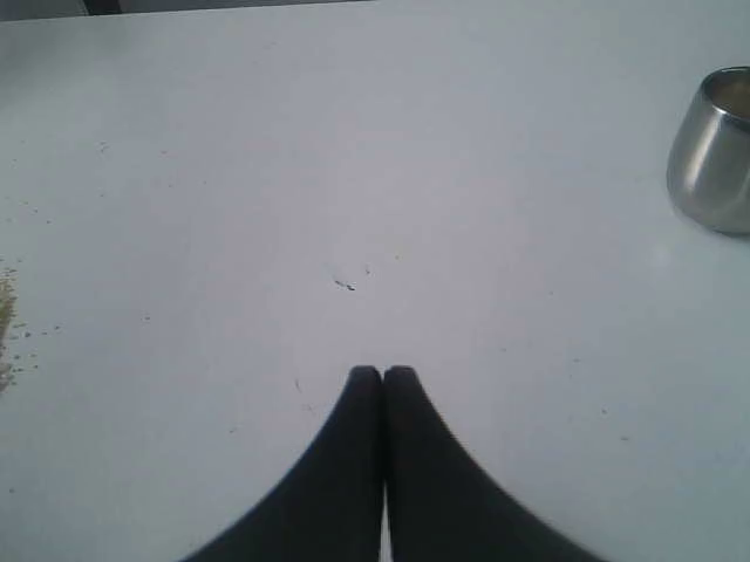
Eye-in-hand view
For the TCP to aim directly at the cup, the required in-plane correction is 18cm right and 1cm up.
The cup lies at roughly 31cm from the camera.
